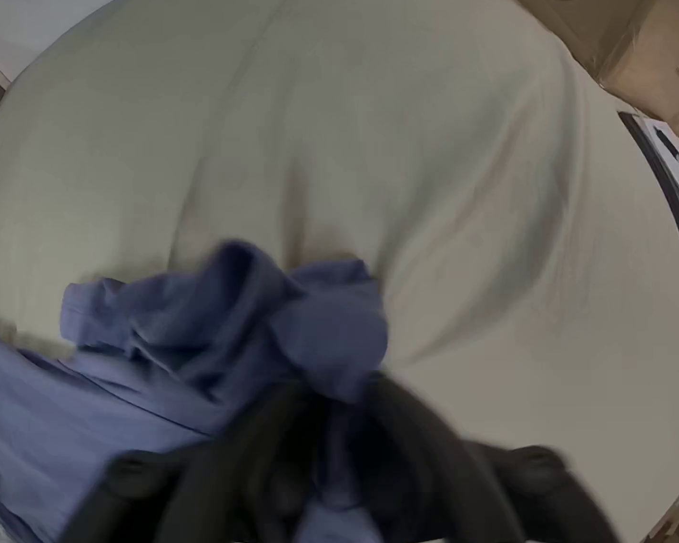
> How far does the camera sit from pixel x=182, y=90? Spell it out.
One hundred forty-two millimetres
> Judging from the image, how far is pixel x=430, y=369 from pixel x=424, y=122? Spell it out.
One hundred twenty-eight millimetres
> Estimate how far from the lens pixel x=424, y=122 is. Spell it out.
One hundred thirty-three millimetres
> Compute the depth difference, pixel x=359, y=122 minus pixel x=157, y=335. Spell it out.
Thirty-one millimetres
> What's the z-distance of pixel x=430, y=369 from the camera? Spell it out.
One hundred five millimetres
